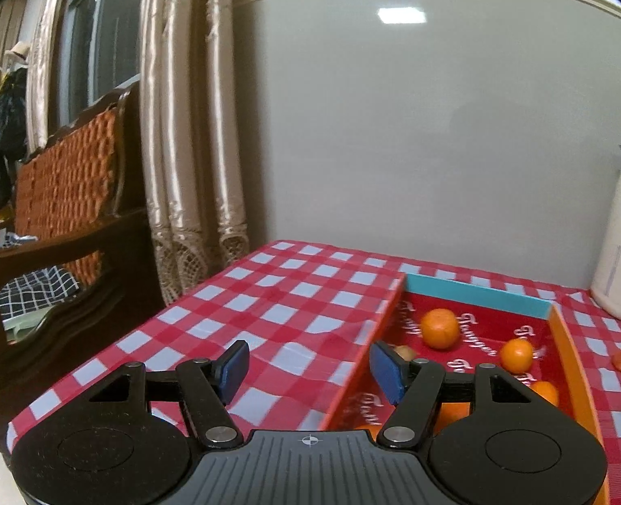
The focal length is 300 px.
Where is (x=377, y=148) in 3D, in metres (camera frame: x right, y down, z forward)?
(0.113, -0.176, 0.486)

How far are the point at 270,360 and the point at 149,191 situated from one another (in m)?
0.45

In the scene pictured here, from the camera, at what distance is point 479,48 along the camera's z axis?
0.35 metres

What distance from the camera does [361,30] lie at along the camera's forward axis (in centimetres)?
42.0

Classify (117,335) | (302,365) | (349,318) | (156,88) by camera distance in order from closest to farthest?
(302,365)
(349,318)
(156,88)
(117,335)

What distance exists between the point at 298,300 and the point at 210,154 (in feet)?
1.18

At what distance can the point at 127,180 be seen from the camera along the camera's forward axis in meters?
0.59

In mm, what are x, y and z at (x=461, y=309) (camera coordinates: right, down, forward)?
(150, 55, 273)

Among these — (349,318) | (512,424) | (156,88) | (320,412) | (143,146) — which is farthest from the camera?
(143,146)

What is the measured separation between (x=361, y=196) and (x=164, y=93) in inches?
16.07

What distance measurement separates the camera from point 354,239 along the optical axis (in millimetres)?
561

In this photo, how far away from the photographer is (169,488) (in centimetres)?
3.8

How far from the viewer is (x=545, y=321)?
0.23m

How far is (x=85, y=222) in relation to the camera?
2.069 feet

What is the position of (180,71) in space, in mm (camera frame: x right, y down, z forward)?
(-233, -332, 445)

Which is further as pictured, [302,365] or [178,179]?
[178,179]

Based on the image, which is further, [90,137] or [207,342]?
[90,137]

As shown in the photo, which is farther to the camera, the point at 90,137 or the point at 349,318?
the point at 90,137

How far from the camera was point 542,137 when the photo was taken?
0.35m

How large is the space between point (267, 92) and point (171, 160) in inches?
8.90

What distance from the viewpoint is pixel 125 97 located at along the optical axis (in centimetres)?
54.2

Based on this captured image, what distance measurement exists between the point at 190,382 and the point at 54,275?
0.93m

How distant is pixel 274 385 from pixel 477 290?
0.21 metres
